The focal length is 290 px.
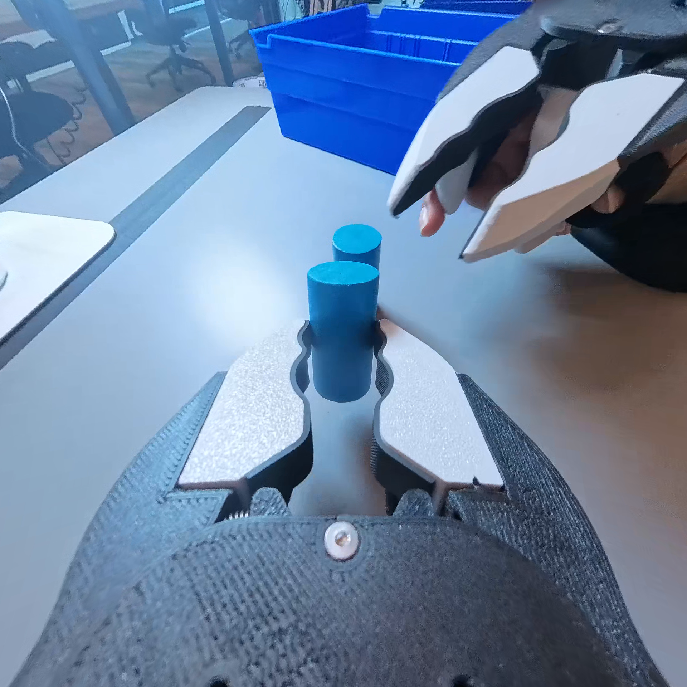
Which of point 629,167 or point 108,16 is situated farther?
point 108,16

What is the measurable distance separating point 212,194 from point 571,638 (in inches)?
15.55

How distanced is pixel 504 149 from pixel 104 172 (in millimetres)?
451

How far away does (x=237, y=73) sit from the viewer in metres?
2.917

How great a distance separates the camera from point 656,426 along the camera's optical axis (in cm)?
16.2

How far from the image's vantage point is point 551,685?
0.036 m

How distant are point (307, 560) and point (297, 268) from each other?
0.747ft

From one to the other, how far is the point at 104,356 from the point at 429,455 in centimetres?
23.0

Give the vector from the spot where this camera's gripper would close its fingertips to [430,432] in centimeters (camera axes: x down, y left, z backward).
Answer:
(3.2, -2.3, 7.0)

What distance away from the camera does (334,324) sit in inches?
4.57

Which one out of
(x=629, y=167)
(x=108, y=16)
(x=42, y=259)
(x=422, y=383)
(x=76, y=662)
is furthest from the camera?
(x=108, y=16)

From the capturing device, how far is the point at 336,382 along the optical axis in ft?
0.436

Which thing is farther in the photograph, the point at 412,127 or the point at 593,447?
the point at 412,127

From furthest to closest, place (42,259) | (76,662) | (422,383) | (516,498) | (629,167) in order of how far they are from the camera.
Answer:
(42,259) → (629,167) → (422,383) → (516,498) → (76,662)

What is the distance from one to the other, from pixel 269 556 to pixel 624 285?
30.3 cm

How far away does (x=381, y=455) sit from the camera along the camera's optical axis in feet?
0.234

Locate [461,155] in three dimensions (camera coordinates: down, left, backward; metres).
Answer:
(-0.087, -0.055, -0.133)

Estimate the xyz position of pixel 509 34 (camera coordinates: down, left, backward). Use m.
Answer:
(-0.146, -0.079, -0.136)

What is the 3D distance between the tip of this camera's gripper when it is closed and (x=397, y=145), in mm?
264

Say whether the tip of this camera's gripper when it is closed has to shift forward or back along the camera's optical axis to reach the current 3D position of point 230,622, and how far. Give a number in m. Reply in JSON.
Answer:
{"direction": "back", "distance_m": 0.103}

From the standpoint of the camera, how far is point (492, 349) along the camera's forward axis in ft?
0.640

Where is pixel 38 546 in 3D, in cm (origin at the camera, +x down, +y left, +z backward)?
(9.8, 14.6, -13.8)

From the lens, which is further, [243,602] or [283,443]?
[283,443]

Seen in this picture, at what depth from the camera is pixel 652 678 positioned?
4.0 cm

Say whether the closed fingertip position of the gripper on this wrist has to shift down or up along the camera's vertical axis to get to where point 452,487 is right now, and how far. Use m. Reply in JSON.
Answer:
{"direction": "down", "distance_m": 0.040}

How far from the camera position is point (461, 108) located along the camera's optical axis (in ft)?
0.423

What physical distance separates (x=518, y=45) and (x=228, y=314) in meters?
0.222
